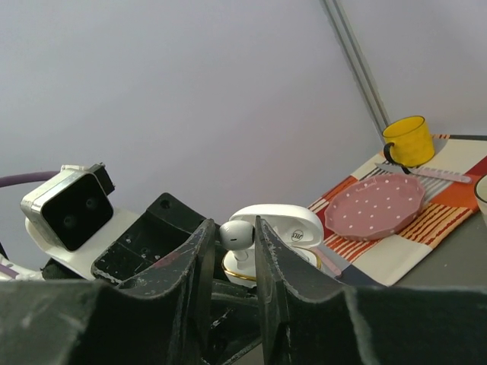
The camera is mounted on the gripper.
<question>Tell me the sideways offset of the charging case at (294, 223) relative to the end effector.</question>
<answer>0.030m to the right.</answer>
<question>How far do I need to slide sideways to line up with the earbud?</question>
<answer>0.001m to the right.</answer>
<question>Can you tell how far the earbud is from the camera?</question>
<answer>0.142m.</answer>
